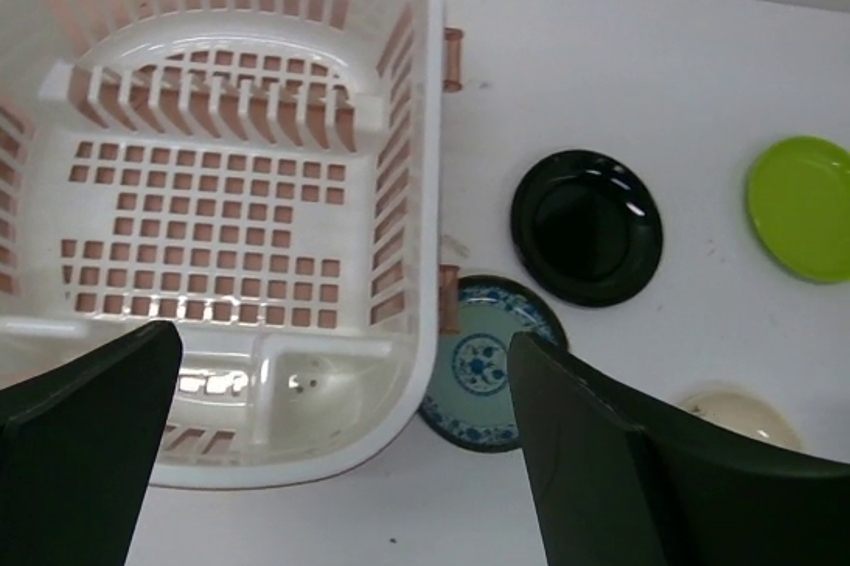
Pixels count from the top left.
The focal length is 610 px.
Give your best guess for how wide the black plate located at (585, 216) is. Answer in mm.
149 mm
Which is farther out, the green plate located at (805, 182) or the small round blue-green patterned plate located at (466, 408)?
the green plate
